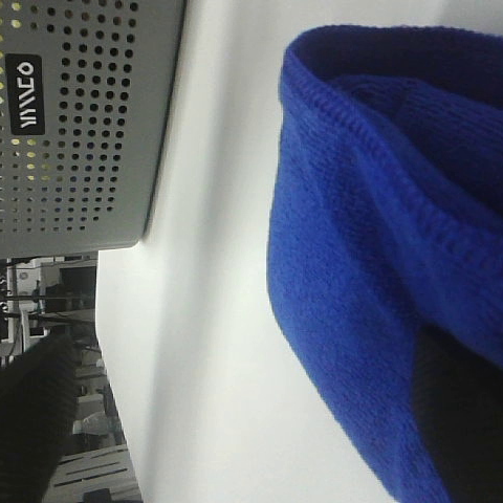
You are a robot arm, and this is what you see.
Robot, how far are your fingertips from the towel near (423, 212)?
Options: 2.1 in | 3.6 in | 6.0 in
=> 2.1 in
